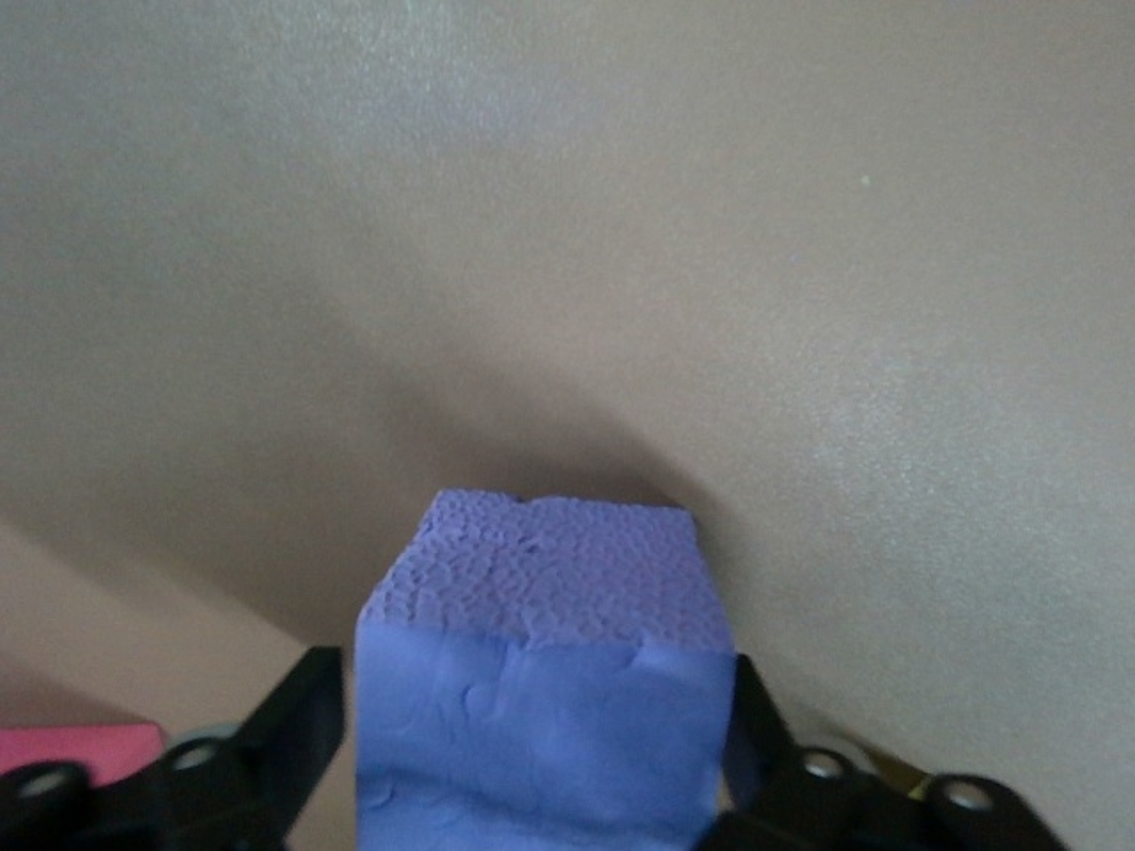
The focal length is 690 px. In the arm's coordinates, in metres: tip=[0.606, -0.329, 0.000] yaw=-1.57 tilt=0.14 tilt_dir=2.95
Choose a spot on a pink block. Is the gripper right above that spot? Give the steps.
Pink block: pixel (112, 752)
Going straight down, the gripper lands at: (532, 676)
Offset right in the picture ~ -0.104 m
Offset up in the picture ~ -0.016 m
Picture right, in the arm's axes = (cos(yaw), sin(yaw)) = (cos(-1.57), sin(-1.57)) = (0.001, -1.000)
Picture up, in the arm's axes = (-sin(yaw), cos(yaw)) = (1.000, 0.001)
Move = offset right * picture right + offset up * picture up = -0.104 * (0.001, -1.000) + (-0.016) * (1.000, 0.001) = (-0.016, 0.104) m
Goal = tip + move = (0.606, -0.329) + (-0.016, 0.104) = (0.590, -0.225) m
Length of the move = sqrt((-0.016)**2 + 0.104**2) = 0.105 m
Lined up (within 0.02 m)? 0.105 >= 0.02, so no
